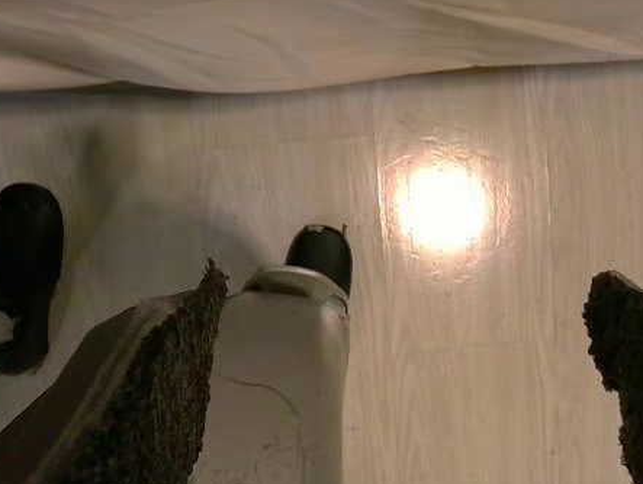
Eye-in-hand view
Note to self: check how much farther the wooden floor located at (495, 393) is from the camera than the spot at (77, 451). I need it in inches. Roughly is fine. 24 inches
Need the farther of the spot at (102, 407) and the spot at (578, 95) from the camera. the spot at (578, 95)
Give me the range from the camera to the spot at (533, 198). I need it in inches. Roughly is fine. 25 inches
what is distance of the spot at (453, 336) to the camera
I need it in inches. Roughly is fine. 26 inches
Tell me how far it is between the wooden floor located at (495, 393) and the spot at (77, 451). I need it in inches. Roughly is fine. 26 inches
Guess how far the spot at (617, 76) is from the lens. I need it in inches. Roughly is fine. 24 inches
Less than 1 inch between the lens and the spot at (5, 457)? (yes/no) no
